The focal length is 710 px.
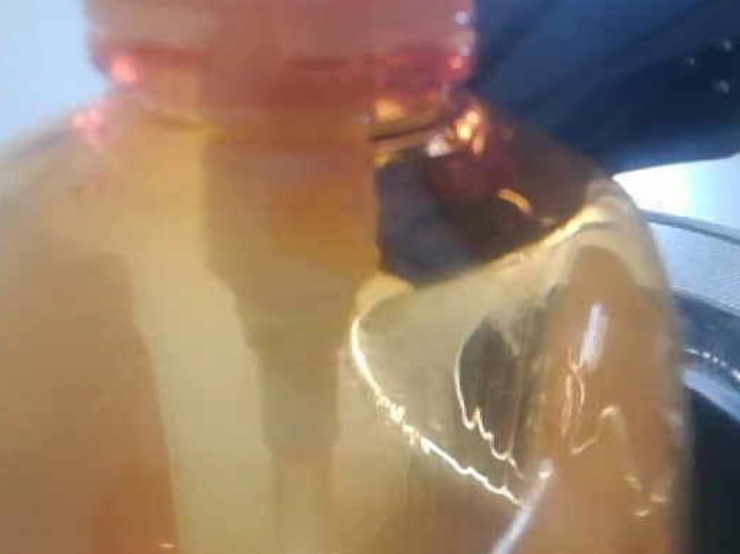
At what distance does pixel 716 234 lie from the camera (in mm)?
343

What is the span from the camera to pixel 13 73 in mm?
385

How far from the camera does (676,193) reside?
0.57m

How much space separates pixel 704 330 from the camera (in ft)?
0.96

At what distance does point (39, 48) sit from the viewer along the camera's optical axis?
397 mm

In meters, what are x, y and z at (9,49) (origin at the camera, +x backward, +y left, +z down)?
(-0.378, 0.192, -0.122)

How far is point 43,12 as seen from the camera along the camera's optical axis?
0.39m

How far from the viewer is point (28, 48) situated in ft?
1.28

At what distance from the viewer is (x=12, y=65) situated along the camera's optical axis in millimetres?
382

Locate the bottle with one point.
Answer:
(275, 372)
